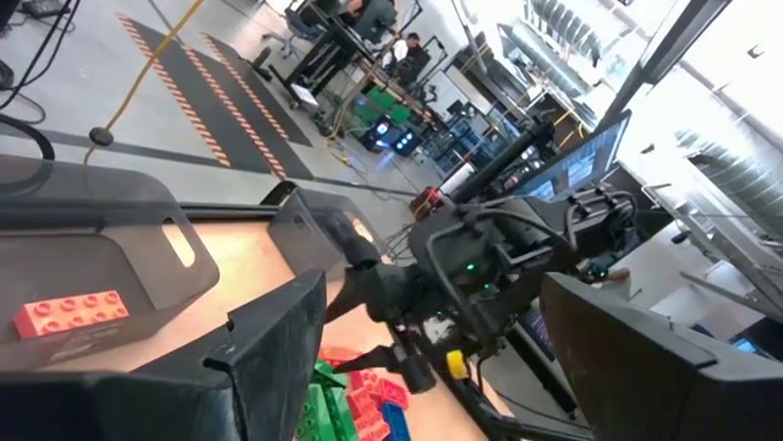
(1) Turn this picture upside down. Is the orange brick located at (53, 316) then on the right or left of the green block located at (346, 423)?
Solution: right
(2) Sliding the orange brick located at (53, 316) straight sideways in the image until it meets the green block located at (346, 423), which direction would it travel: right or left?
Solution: right
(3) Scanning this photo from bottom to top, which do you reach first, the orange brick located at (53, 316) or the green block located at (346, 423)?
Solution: the green block
